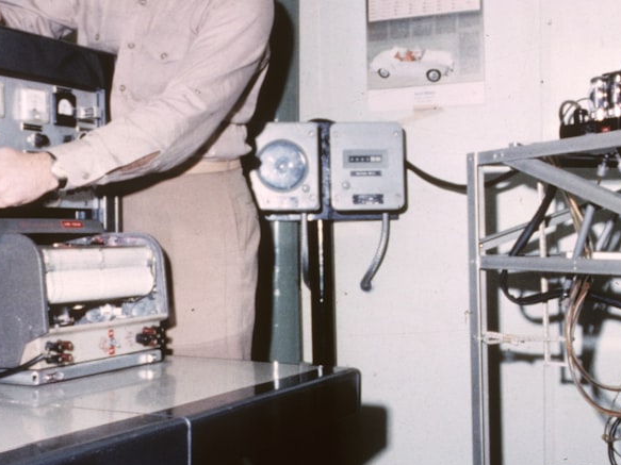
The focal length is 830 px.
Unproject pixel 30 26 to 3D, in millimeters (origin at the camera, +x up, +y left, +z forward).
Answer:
(549, 744, 2176)

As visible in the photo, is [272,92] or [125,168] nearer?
[125,168]

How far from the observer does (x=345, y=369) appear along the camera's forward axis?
5.42 feet

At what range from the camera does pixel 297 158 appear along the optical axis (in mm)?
2825

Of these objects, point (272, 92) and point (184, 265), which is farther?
point (272, 92)

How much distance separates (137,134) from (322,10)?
1656mm

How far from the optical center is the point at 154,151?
1831mm

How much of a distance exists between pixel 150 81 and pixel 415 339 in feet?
5.10

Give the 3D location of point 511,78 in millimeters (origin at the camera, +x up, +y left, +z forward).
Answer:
(562, -730, 3024)

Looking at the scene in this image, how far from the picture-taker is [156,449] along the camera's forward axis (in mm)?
1160

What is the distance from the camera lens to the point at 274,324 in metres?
2.97

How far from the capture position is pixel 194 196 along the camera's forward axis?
7.10 ft

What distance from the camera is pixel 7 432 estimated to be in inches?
45.2

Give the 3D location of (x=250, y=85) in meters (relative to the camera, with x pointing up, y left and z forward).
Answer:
(0.40, 0.16, 2.22)

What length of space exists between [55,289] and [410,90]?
1886 millimetres

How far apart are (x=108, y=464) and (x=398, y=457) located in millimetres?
2246

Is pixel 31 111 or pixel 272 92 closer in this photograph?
pixel 31 111

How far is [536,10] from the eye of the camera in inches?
118

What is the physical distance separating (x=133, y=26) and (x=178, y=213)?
0.50 m

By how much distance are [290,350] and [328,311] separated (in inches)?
8.0

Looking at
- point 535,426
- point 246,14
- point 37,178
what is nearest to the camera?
point 37,178

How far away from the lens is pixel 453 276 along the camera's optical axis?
3103 millimetres

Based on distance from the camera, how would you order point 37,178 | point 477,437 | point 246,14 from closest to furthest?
point 37,178 → point 246,14 → point 477,437
